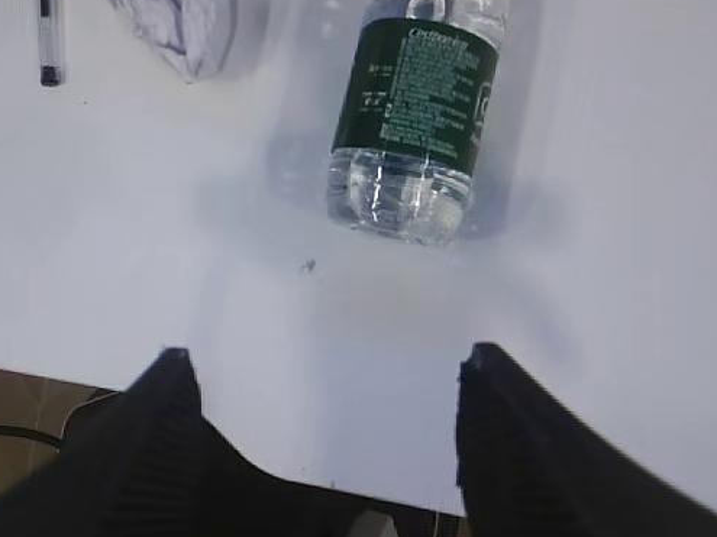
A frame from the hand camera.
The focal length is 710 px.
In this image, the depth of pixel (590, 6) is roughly 12.7 in.
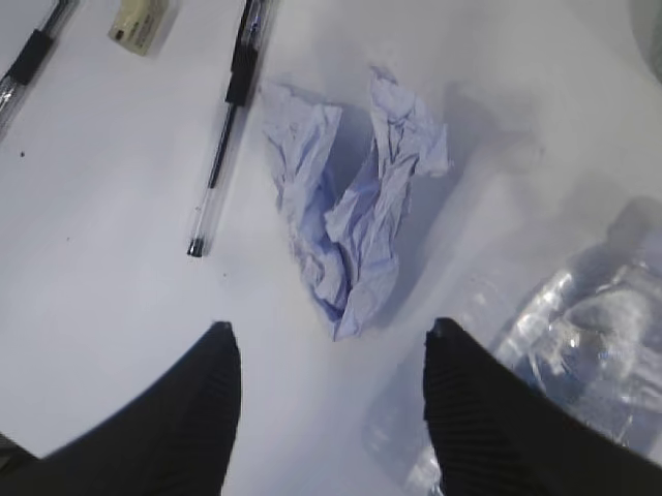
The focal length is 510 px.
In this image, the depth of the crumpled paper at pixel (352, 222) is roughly 8.8 in.
